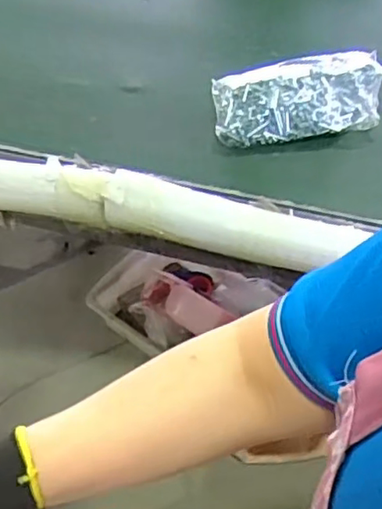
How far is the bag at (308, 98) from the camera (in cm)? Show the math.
Endpoints: (214, 107), (381, 80)
Actual span: about 27.4 cm
Apparent span = sqrt((381 - 214)^2 + (107 - 80)^2) = 169 px
Focal length: about 600 px
Distance from the camera = focal length * actual span / apparent span = 600 * 27.4 / 169 = 97.3 cm
